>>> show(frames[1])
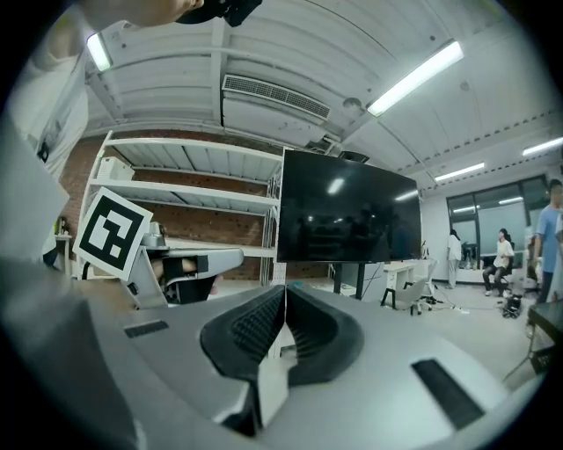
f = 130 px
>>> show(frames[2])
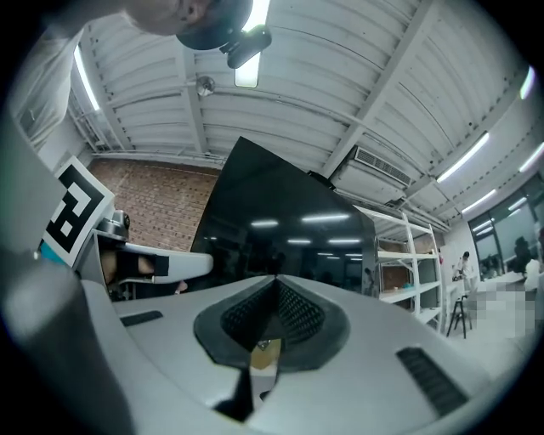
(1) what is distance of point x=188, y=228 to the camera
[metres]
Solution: 1.41
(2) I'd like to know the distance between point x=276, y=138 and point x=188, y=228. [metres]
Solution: 1.70
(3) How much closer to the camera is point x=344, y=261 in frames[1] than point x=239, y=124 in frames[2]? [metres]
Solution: 0.77
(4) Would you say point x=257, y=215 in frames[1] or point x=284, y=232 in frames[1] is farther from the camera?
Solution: point x=257, y=215 in frames[1]
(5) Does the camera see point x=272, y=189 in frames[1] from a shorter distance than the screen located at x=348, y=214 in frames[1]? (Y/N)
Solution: N
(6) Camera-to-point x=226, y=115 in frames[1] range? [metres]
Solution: 1.33
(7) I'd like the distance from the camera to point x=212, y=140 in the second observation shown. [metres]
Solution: 1.78
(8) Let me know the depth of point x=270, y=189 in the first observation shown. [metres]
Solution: 1.70
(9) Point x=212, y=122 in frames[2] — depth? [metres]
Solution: 1.50
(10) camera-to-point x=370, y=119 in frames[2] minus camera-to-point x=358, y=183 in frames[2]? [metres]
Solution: -0.74
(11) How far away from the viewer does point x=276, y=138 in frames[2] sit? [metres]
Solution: 1.68
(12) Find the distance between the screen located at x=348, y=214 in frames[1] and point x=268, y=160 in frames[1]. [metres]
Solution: 0.90
